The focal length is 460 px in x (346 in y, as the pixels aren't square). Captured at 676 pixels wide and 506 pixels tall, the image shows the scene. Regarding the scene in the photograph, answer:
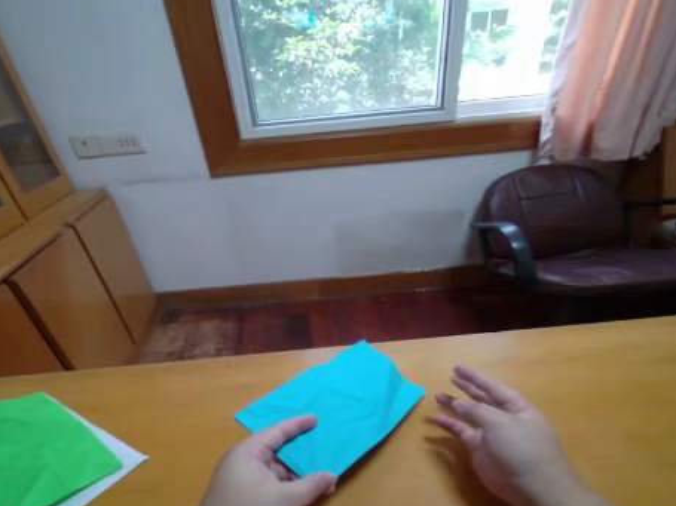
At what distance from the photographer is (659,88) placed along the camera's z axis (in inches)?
63.75

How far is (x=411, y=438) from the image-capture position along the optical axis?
0.444 m

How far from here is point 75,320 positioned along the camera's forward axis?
1.173 meters

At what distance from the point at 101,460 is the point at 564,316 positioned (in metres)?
1.945

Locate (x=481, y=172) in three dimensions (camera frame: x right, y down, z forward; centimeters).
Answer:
(54.5, -40.4, 192.4)

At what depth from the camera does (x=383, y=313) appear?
195.4 cm

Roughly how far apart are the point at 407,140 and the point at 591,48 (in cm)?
60.5

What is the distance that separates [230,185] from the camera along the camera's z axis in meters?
1.761

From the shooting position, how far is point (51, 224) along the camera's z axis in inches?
49.96

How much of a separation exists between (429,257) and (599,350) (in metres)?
1.446

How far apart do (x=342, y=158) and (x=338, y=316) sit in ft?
2.709

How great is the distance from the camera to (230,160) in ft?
5.522

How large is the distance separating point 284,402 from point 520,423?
7.44 inches

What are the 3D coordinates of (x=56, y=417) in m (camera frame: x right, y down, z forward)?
(-0.313, 0.242, 0.463)

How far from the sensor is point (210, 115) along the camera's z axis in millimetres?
1569

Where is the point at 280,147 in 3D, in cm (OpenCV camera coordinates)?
(-21.2, -49.0, 170.6)

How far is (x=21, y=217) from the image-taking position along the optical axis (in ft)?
4.077

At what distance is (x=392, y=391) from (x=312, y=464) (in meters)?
0.135
